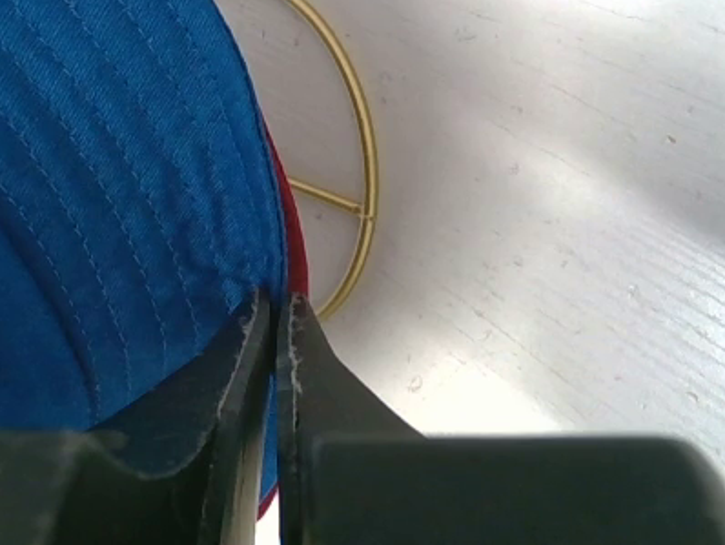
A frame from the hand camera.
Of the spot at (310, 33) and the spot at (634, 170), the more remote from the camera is the spot at (310, 33).
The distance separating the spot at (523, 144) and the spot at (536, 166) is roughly 0.7 centimeters.
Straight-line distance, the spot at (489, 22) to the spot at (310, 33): 7.1 centimeters.
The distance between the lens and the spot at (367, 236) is 25.1 centimeters.
